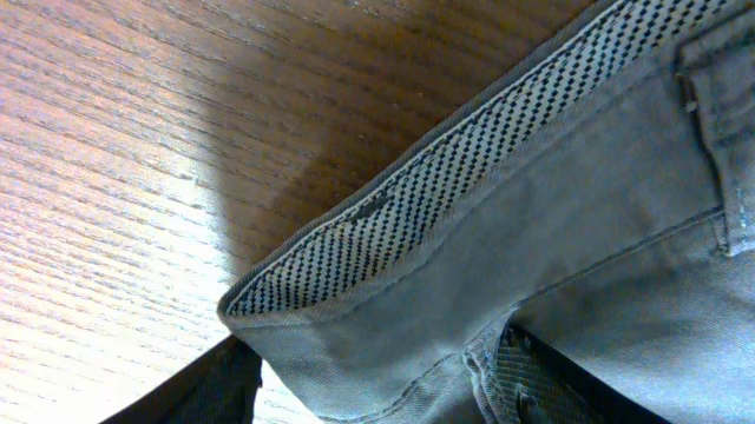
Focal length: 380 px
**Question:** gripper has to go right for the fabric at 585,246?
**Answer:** Yes.

